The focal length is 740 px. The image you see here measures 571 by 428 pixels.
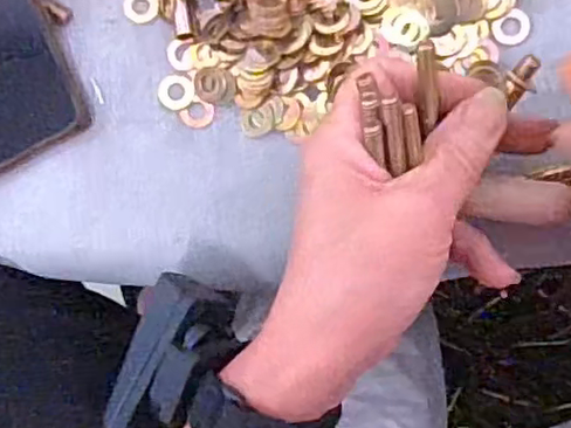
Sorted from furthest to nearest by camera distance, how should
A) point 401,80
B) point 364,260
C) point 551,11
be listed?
1. point 551,11
2. point 401,80
3. point 364,260

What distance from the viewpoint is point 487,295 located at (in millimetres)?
653

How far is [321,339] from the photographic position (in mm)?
270

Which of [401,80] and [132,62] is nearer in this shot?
[401,80]

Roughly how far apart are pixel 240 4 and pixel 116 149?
9.0 centimetres

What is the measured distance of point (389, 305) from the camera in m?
0.270

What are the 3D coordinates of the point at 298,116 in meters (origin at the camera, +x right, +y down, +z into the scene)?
(0.007, -0.045, 0.349)

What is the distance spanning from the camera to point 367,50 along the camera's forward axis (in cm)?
34.1

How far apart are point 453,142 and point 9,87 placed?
21.6 cm

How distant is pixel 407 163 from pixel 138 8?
16.0cm

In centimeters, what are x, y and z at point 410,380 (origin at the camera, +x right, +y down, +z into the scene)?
(7.4, 9.9, 43.5)

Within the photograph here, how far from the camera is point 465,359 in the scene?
2.158ft

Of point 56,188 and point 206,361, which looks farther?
point 56,188

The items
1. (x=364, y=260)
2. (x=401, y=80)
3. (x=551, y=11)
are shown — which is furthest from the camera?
(x=551, y=11)

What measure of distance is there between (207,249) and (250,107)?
0.071 m

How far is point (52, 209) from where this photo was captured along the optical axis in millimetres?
368

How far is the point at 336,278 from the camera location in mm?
268

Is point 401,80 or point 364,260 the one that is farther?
point 401,80

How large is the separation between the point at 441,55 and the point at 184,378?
0.593 feet

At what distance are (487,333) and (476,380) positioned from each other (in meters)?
0.043

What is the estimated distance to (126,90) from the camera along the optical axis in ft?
1.176

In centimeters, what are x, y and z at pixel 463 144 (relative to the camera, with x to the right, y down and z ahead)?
(6.8, -2.6, 28.4)

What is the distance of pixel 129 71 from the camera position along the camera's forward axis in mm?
359
